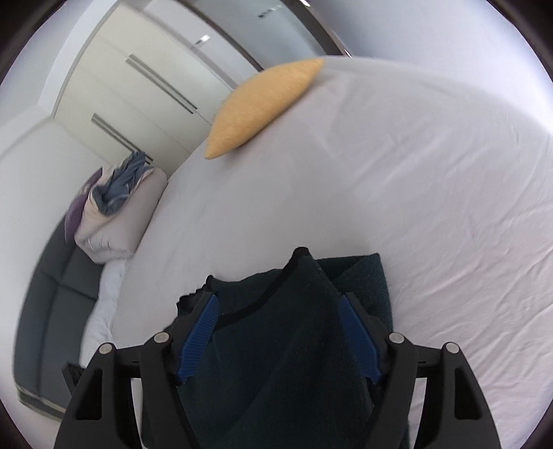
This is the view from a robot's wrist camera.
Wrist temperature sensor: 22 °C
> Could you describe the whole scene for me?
A tilted view shows a wide white surface, possibly a bed or table, with a dark piece of fabric lying on it near two blue-and-black gripper fingers. A yellow-orange cushion-like object sits at the far edge, and a pile of soft items in pale and bluish colours is off to the left. Pale cabinets or drawers with long handles stand in the background.
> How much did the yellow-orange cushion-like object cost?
The photo can't tell me that.
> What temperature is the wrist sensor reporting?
22 °C
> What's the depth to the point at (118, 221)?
92.4cm
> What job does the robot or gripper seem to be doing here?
It seems to be handling or folding a dark piece of cloth.
